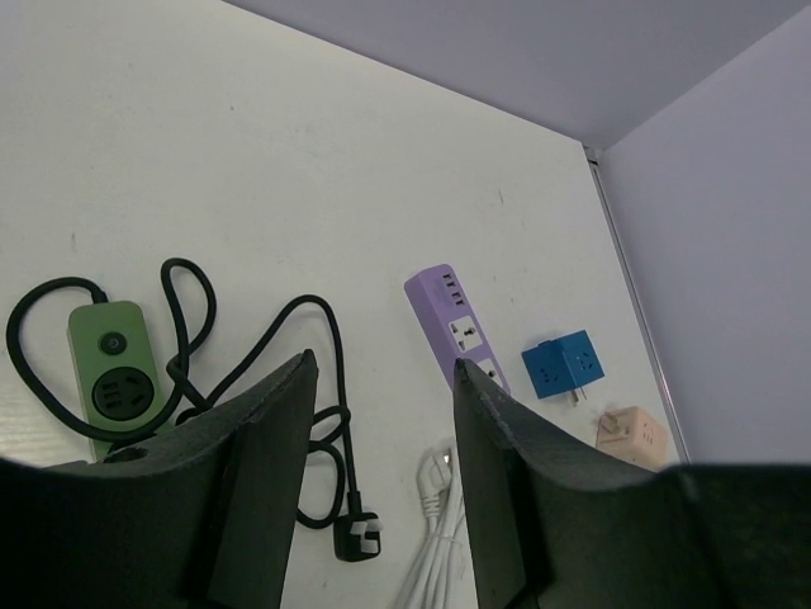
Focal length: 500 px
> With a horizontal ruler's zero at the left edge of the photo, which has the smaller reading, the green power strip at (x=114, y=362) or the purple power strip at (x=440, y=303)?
the green power strip
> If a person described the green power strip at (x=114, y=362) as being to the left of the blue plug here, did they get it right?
yes
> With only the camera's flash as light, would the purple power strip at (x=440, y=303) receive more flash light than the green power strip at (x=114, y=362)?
no
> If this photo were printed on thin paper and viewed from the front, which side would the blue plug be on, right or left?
right
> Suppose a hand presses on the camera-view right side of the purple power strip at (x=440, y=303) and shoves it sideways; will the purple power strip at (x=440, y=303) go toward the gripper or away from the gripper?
toward the gripper
